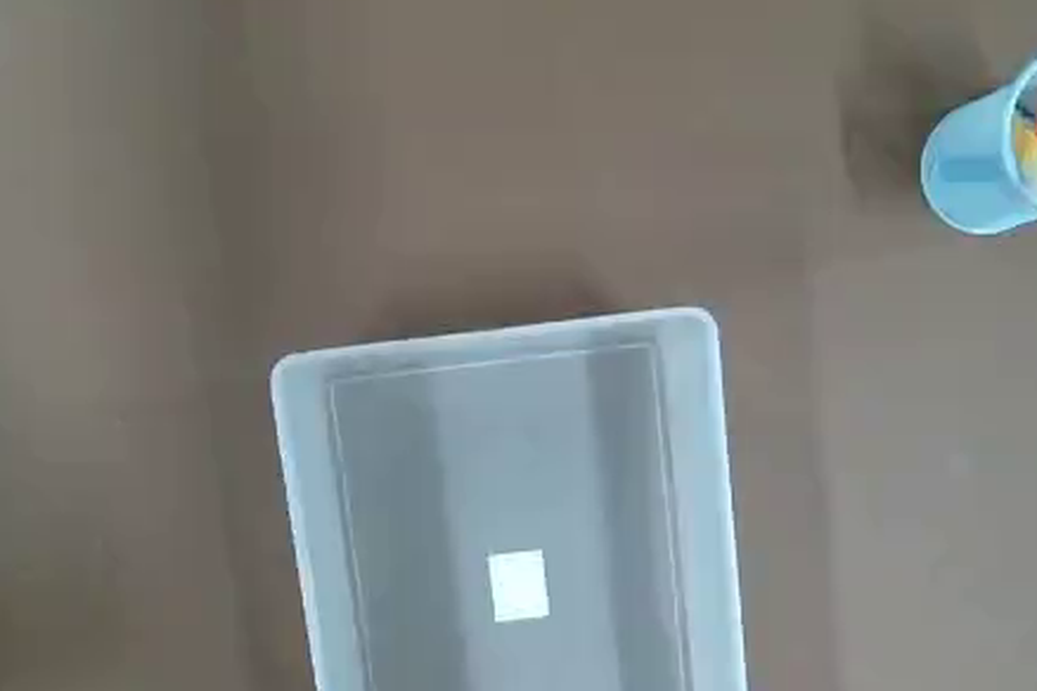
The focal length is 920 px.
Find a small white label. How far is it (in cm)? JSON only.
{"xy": [517, 588], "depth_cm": 60.3}
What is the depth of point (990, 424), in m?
0.59
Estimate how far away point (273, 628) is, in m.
0.61
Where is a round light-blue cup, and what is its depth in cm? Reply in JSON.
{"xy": [988, 164], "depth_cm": 50.1}
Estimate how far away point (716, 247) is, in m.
0.57
